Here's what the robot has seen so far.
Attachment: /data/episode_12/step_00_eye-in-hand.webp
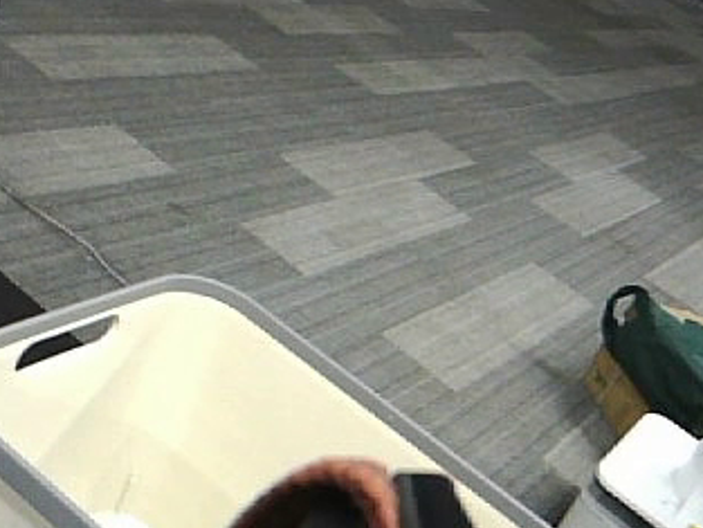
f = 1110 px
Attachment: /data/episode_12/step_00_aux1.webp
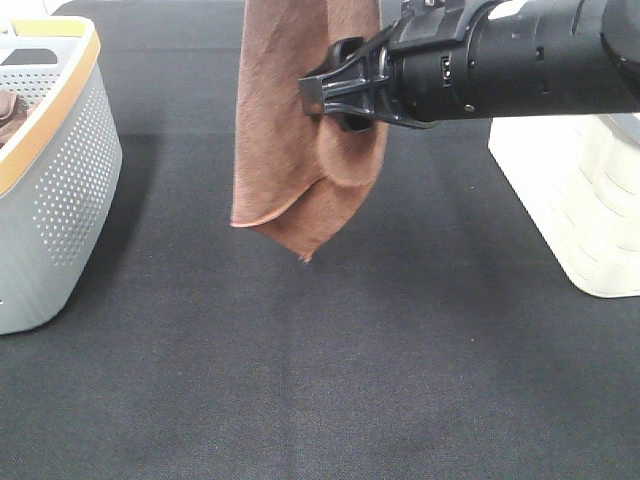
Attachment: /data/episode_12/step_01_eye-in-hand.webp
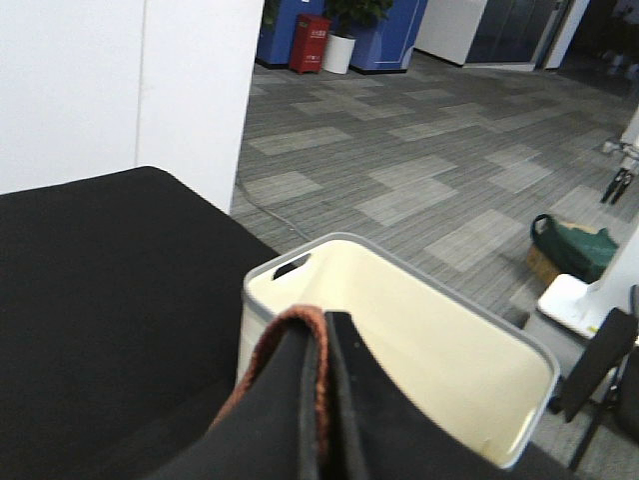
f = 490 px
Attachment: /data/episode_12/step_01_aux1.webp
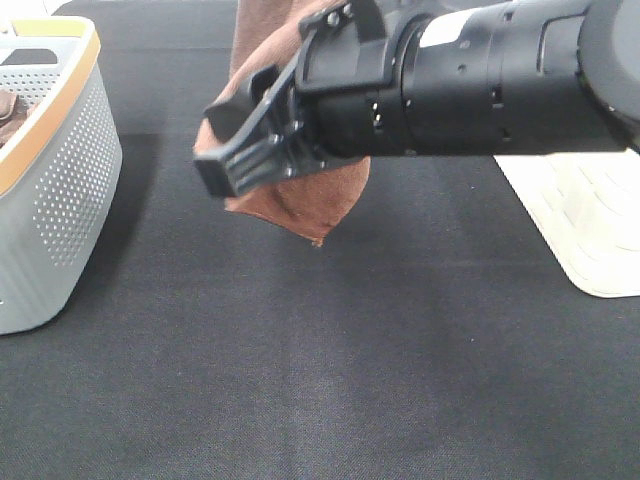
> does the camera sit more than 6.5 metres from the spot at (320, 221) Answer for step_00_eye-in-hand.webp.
no
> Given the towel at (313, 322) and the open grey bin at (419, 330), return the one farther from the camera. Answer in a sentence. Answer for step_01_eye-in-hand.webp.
From the camera's viewpoint, the farther of the towel at (313, 322) and the open grey bin at (419, 330) is the open grey bin.
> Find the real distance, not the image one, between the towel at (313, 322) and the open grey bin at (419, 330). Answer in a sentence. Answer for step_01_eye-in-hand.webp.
The actual distance between the towel at (313, 322) and the open grey bin at (419, 330) is close to 0.67 metres.
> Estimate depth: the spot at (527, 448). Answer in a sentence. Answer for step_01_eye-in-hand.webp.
The camera sees the spot at (527, 448) at a depth of 0.74 metres.
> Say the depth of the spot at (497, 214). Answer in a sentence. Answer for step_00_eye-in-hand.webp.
Judging by eye, the spot at (497, 214) is 3.62 metres from the camera.
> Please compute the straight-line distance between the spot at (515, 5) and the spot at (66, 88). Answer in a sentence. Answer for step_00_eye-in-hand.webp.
A string stretched from the spot at (515, 5) to the spot at (66, 88) would measure 3.74 metres.
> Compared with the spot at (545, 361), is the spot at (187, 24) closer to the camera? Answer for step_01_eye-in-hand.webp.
no
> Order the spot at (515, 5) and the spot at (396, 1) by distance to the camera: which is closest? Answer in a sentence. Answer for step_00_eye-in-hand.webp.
Of the two, the spot at (515, 5) and the spot at (396, 1), the one nearest the camera is the spot at (396, 1).
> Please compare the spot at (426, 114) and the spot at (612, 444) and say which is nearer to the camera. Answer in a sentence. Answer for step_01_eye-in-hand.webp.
For the spot at (426, 114) versus the spot at (612, 444), closer to the camera is the spot at (612, 444).
